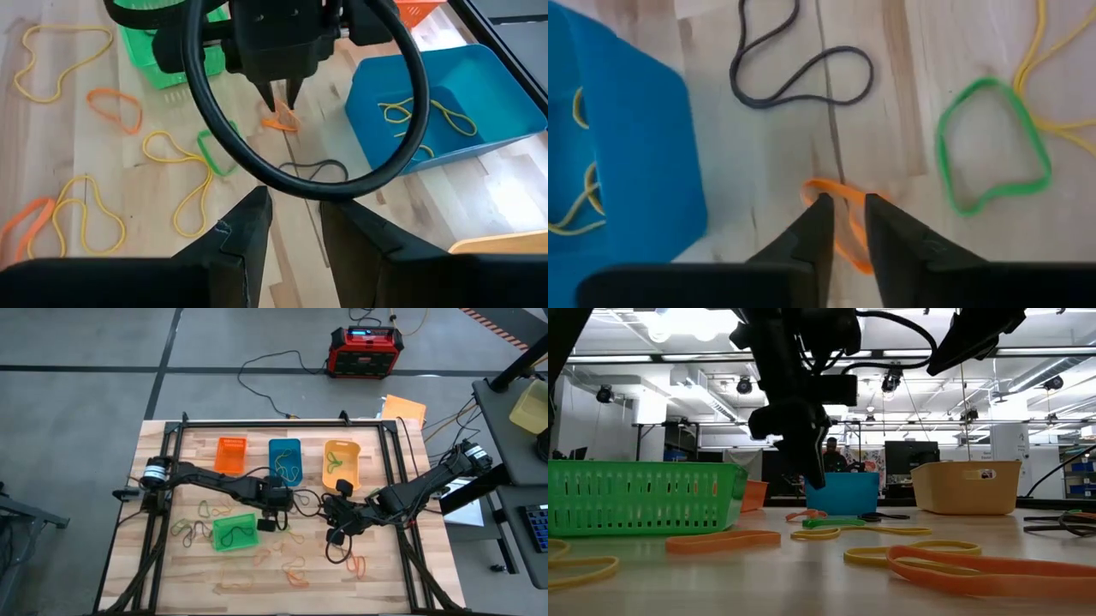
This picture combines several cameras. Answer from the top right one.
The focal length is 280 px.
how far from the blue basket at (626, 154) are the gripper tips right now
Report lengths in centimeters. 9.6 centimeters
